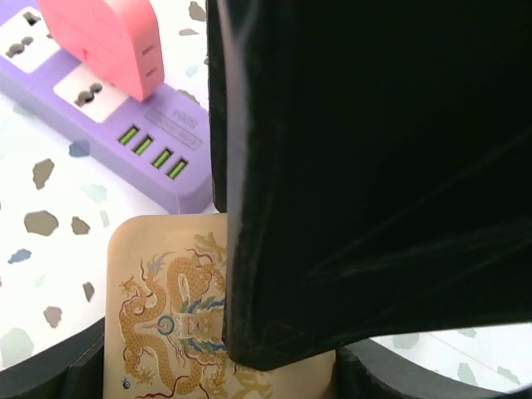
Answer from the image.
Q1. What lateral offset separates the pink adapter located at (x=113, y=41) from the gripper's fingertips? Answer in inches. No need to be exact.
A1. 2 in left

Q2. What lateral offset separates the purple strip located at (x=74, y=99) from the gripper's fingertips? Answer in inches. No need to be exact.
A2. 3 in left

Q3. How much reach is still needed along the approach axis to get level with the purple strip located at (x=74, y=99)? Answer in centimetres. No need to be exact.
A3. around 11 cm

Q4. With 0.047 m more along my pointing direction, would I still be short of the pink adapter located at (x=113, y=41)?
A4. yes

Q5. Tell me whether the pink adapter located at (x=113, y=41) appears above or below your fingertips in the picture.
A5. above

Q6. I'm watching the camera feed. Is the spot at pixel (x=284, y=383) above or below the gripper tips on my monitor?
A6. below

